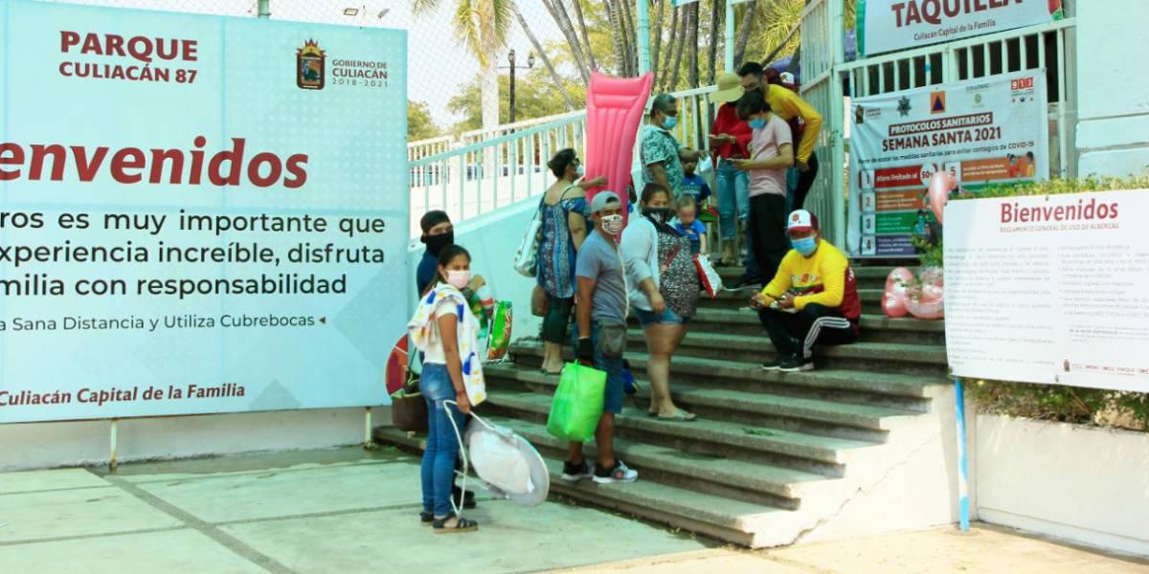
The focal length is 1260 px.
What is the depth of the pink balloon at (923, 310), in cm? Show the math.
Edges: (907, 309), (944, 309)
Real size ~ 22.6 cm
Size in pixels = 944 - 907 = 37 px
Distance = focal length * real size / size in pixels = 1260 * 22.6 / 37 = 769.6 cm
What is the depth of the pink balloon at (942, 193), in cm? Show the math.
Edges: (953, 174), (934, 218)
Real size ~ 28.4 cm
Size in pixels = sqrt((953 - 934)**2 + (218 - 174)**2) = 48 px
Distance = focal length * real size / size in pixels = 1260 * 28.4 / 48 = 745.5 cm
